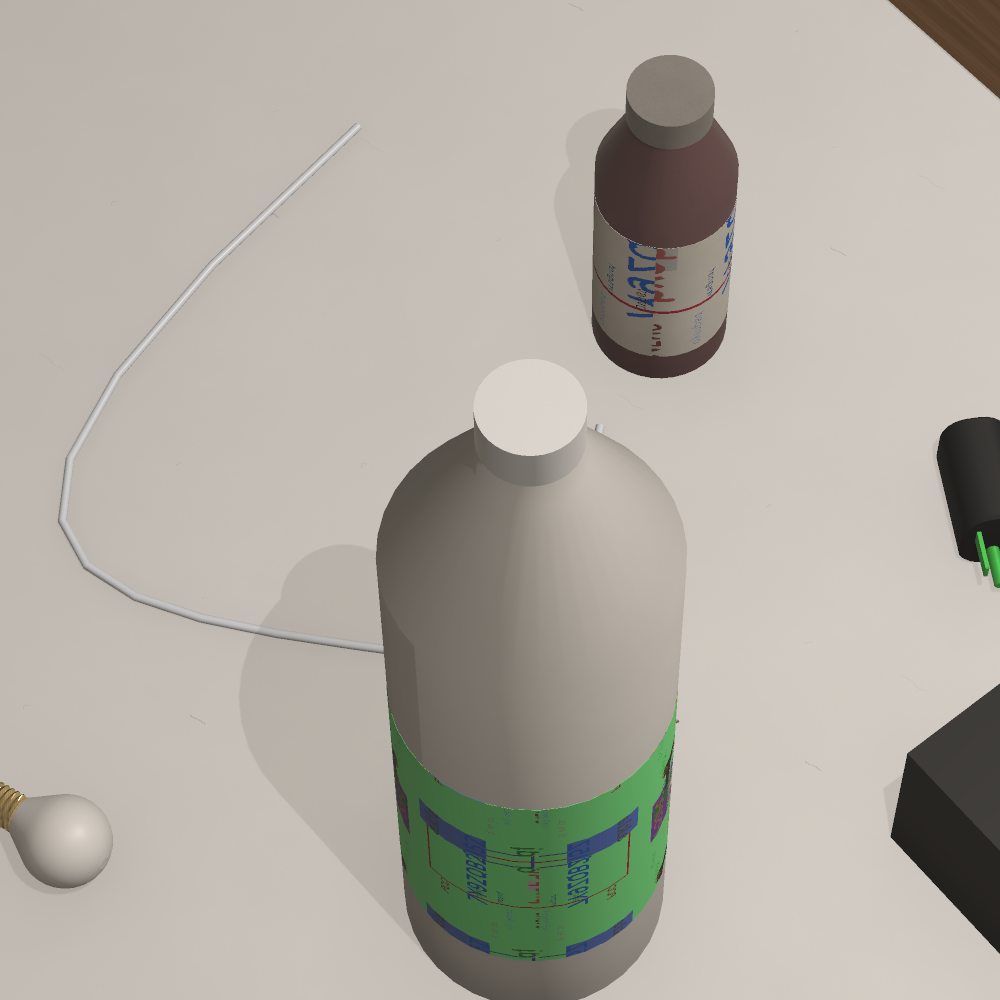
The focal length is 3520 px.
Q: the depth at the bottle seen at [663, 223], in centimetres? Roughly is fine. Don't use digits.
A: One hundred twenty-one centimetres.
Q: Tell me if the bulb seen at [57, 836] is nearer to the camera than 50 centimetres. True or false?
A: False.
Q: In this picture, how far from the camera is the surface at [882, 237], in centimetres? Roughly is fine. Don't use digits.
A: One hundred thirty-three centimetres.
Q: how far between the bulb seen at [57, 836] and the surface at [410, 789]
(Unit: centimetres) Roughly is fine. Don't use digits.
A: Sixteen centimetres.
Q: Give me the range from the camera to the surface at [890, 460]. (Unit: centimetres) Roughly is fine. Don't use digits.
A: One hundred twenty-eight centimetres.
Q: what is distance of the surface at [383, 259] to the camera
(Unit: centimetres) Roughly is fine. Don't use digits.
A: One hundred thirty-two centimetres.
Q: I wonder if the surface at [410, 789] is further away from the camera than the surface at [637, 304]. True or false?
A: False.
